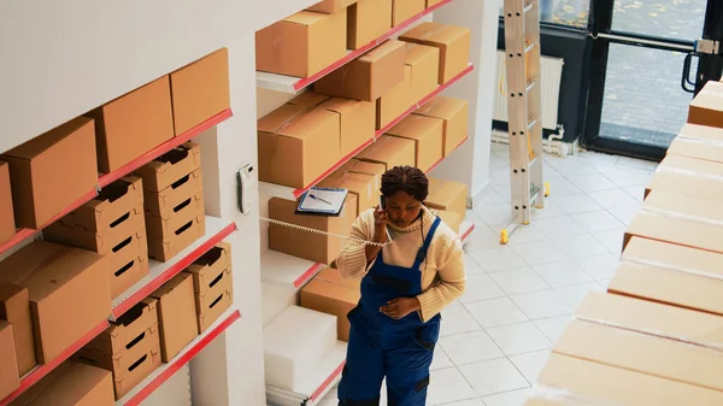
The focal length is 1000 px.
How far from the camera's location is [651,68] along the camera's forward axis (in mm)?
8562

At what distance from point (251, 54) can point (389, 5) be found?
133 centimetres

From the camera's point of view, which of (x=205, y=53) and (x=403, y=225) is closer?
(x=205, y=53)

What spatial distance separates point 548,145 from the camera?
888cm

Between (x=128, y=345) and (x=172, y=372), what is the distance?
0.36 m

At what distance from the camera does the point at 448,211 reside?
6879 millimetres

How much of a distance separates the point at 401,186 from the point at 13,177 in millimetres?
1566

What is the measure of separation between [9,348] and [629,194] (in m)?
5.91

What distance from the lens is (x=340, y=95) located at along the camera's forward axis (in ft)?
18.3

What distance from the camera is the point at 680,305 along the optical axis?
9.95 feet

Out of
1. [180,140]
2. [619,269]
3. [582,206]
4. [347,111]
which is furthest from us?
[582,206]

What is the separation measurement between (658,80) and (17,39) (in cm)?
681

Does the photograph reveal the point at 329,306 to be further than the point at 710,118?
Yes

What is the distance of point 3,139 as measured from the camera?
2.83 metres

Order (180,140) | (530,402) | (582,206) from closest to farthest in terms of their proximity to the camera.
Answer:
(530,402), (180,140), (582,206)

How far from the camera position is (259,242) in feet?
16.5

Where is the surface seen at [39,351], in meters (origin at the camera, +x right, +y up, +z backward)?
(-1.13, -0.52, -3.49)

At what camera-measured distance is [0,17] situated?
2699 mm

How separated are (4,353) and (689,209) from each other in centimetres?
240

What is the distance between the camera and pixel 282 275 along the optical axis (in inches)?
209

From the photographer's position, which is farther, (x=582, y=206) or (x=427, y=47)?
(x=582, y=206)

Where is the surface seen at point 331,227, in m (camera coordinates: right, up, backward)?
(-0.16, -0.13, -5.34)

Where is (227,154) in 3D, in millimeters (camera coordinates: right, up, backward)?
(-608, 218, -4508)
